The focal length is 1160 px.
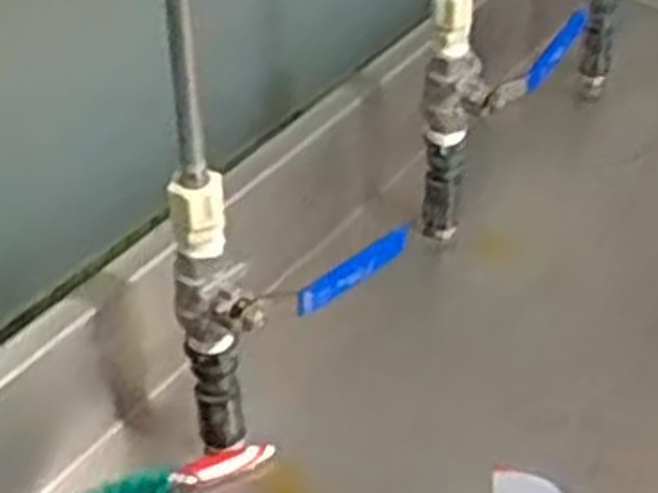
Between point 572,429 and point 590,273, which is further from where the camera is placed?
point 590,273

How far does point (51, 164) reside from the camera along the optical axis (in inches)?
37.22

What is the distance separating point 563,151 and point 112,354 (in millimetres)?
463

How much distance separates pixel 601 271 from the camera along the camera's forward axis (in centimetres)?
86.5

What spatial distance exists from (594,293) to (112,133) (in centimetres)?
39.4

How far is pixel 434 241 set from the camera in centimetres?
86.7

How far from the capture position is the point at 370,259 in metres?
0.65

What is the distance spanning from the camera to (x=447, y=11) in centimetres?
73.8

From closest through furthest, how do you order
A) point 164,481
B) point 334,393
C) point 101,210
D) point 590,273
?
1. point 164,481
2. point 334,393
3. point 590,273
4. point 101,210

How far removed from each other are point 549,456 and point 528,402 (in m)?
0.05

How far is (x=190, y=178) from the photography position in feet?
1.90

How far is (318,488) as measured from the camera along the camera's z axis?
687 millimetres

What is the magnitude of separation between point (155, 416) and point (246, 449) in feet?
0.23

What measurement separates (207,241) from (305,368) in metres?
0.17

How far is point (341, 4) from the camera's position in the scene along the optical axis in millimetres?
999

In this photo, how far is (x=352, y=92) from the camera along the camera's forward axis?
2.681ft

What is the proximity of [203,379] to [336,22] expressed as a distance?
45.9cm

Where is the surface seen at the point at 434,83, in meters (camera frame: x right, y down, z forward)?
(0.071, -0.109, 0.770)

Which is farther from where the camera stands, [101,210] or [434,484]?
[101,210]

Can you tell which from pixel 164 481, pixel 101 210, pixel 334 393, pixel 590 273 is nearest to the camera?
pixel 164 481

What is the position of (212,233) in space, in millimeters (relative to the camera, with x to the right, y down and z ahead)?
(-59, -7, 593)

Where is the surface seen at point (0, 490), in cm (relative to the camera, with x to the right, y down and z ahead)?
(-26.3, 19.5, 94.9)

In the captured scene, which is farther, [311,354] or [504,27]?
[504,27]
